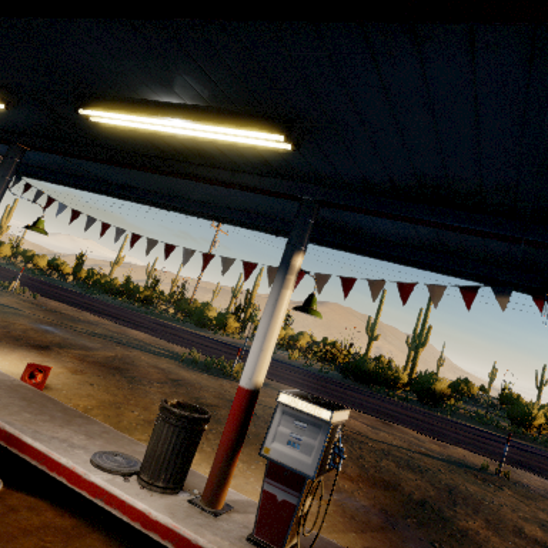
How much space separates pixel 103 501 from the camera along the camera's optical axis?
18.3 feet

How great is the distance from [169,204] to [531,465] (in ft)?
44.4

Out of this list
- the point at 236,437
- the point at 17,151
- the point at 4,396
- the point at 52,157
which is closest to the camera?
the point at 236,437

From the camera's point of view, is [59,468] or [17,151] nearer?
[59,468]

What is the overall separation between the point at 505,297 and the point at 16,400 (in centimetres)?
752

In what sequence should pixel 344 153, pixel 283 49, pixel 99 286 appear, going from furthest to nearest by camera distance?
1. pixel 99 286
2. pixel 344 153
3. pixel 283 49

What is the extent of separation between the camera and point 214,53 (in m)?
3.58

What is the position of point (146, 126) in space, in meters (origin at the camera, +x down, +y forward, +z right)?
(-1.75, 5.38, -1.46)

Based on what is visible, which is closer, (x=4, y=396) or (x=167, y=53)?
(x=167, y=53)

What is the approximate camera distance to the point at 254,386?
5806 mm

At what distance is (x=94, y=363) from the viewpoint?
40.0ft

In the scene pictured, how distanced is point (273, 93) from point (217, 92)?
2.14 ft

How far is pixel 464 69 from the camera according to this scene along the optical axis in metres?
2.67

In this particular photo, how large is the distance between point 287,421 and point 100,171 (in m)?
7.34

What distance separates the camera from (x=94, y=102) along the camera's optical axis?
553 centimetres

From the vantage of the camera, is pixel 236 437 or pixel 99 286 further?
pixel 99 286

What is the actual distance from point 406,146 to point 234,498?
191 inches

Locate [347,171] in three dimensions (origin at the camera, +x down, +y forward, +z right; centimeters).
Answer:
(-120, 515, 87)

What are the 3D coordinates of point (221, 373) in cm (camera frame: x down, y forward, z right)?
(317, 1583, -161)

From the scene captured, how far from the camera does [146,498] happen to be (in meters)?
5.54

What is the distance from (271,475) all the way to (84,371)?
7.20m

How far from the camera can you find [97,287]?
132 ft

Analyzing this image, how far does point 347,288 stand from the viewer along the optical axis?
310 inches
